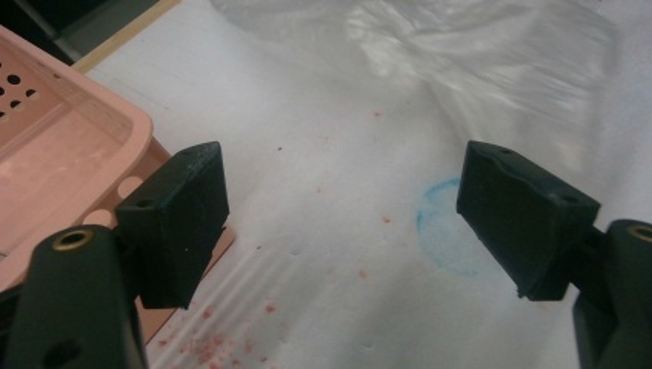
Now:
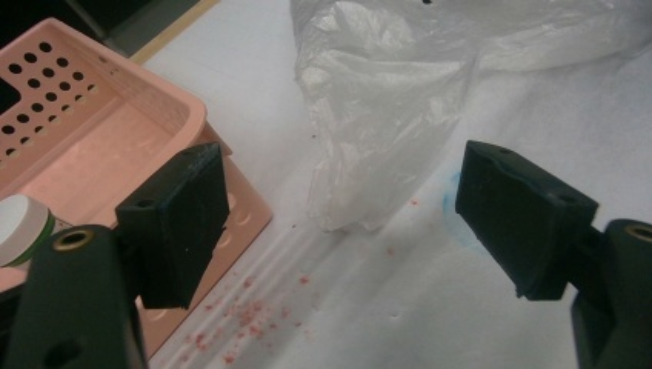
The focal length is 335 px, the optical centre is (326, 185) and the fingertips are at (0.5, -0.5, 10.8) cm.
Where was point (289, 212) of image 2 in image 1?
[254, 233]
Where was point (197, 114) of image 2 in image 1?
[141, 129]
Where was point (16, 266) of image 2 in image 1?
out of view
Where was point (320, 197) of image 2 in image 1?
[287, 215]
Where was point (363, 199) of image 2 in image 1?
[334, 217]
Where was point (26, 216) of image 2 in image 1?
out of view
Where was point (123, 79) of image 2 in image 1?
[65, 86]
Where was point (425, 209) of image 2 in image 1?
[398, 227]
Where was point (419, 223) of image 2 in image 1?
[392, 243]
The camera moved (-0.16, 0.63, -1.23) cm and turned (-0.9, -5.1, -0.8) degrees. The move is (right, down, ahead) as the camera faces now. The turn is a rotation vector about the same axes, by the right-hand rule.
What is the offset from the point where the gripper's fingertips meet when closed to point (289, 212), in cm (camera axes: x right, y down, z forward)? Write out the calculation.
Match in image 1: (254, 233)
Lens distortion: small
Corrected for the turn = (254, 233) rotated by (0.9, 5.1, 0.8) degrees = (284, 226)
Parallax in y = 226 − 212 = 14 px
Pixels from centre = 226 − 185 = 41 px
Depth = (focal length × move down − pixels from centre × move ahead) / parallax = (335 × 0.63 − 41 × (-1.23)) / 14 = (211.05 − (-50.43)) / 14 = 261.48 / 14 = 18.7 cm
Right of the camera = (x − centre x) × depth / focal length = (289 − 326) × 18.7 / 335 = -2.1 cm
Down from the camera = (y − centre y) × depth / focal length = (212 − 185) × 18.7 / 335 = 1.5 cm
From the fingertips = (right, down, depth) − fingertips = (-2.1, 1.5, 18.7) − (0.5, -0.5, 10.8) = (-2.6, 2.0, 7.9) cm
Would closing now pinch that exact spot? no
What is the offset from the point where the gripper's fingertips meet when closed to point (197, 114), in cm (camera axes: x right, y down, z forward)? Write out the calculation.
Match in image 1: (141, 129)
Lens distortion: small
Corrected for the turn = (141, 129) rotated by (0.9, 5.1, 0.8) degrees = (179, 124)
Parallax in x = 179 − 197 = -18 px
Pixels from centre = 179 − 326 = -147 px
Depth = (focal length × move right − pixels from centre × move ahead) / parallax = (335 × (-0.16) − (-147) × (-1.23)) / (-18) = (-53.6 − 180.81) / (-18) = -234.41 / (-18) = 13.0 cm
Right of the camera = (x − centre x) × depth / focal length = (197 − 326) × 13.0 / 335 = -5.0 cm
Down from the camera = (y − centre y) × depth / focal length = (114 − 185) × 13.0 / 335 = -2.8 cm
From the fingertips = (right, down, depth) − fingertips = (-5.0, -2.8, 13.0) − (0.5, -0.5, 10.8) = (-5.5, -2.3, 2.2) cm
Would closing now pinch that exact spot? no
